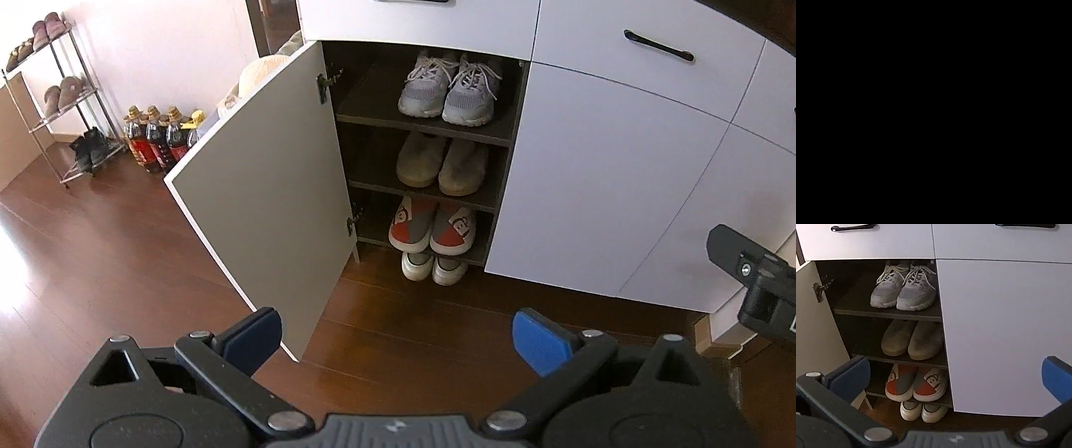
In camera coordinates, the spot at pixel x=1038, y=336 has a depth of 66 cm.
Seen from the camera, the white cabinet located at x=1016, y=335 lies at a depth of 67 cm.
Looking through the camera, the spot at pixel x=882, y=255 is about 61 cm away.
